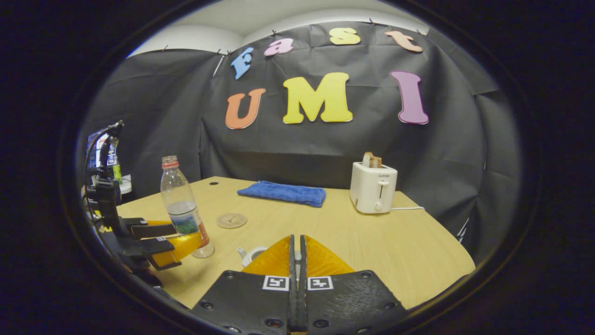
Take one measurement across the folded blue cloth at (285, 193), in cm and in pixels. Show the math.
Physical size ≈ 34.9 cm
Edges: (245, 188), (325, 198)
Size in the image = √((325 − 245)² + (198 − 188)²) = 81 px
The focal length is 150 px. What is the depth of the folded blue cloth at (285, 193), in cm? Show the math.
Distance = focal length × physical size ÷ size in the image = 150 × 34.9 ÷ 81 = 64.6 cm
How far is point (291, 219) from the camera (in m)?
0.454
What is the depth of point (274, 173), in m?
0.928
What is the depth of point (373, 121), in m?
0.600
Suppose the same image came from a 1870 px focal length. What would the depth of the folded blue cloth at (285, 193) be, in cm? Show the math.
Distance = focal length × physical size ÷ size in the image = 1870 × 34.9 ÷ 81 = 805.7 cm
